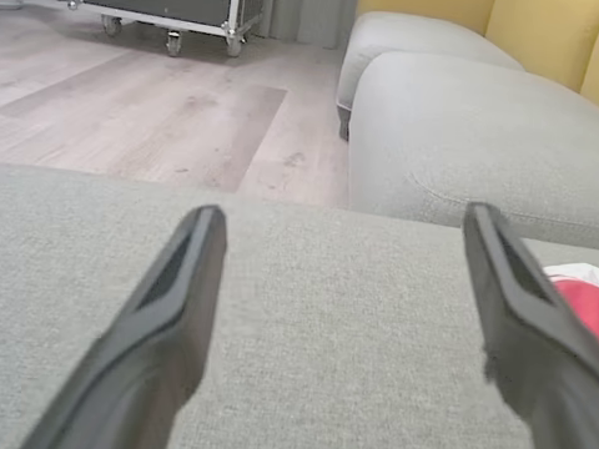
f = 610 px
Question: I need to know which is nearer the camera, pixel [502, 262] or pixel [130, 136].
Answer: pixel [502, 262]

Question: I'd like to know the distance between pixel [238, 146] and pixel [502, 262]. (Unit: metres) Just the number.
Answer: 1.72

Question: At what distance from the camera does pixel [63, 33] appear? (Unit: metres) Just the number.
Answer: 2.79

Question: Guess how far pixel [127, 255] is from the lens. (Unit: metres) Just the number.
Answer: 0.39

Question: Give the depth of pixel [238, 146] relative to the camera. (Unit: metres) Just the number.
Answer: 1.78

